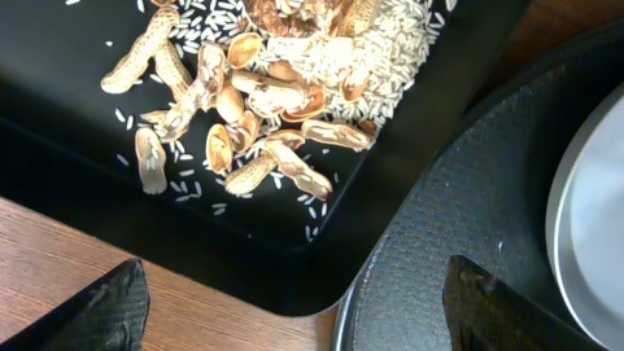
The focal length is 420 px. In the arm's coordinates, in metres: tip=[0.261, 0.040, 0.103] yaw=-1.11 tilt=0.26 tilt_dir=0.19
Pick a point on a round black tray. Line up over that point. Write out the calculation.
Round black tray: at (467, 223)
Going straight down, the gripper lands at: (281, 157)
Error right in the image ≈ 0.099 m
Error up in the image ≈ -0.040 m
Image right, in the arm's axes = (cos(yaw), sin(yaw)) = (cos(-1.11), sin(-1.11)) = (0.445, -0.896)
Image up, in the arm's axes = (-sin(yaw), cos(yaw)) = (0.896, 0.445)
Move = error right * image right + error up * image up = 0.099 * (0.445, -0.896) + (-0.040) * (0.896, 0.445) = (0.008, -0.107) m
Target = tip + move = (0.261, 0.040) + (0.008, -0.107) = (0.269, -0.067) m
Length of the move = sqrt(0.008^2 + (-0.107)^2) = 0.107 m
Lined up already (within 0.02 m)? 0.107 >= 0.02, so no
